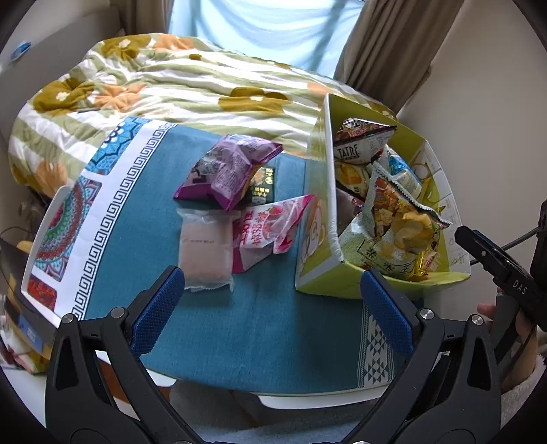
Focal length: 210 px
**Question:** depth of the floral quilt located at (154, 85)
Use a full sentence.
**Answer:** In this image, the depth of the floral quilt located at (154, 85) is roughly 749 mm.

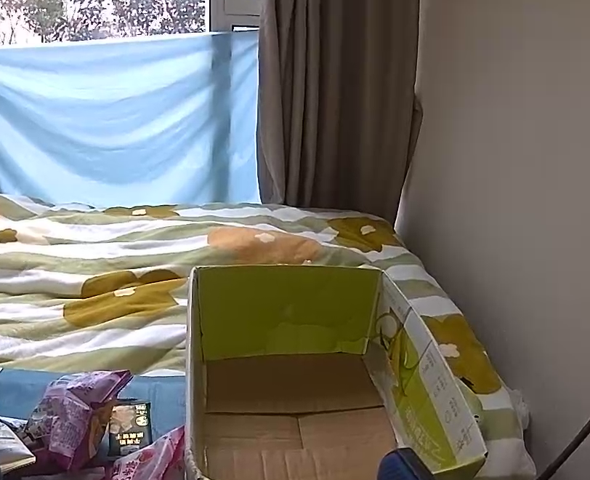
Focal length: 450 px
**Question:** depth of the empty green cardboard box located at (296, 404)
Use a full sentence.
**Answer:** In this image, the depth of the empty green cardboard box located at (296, 404) is roughly 498 mm.

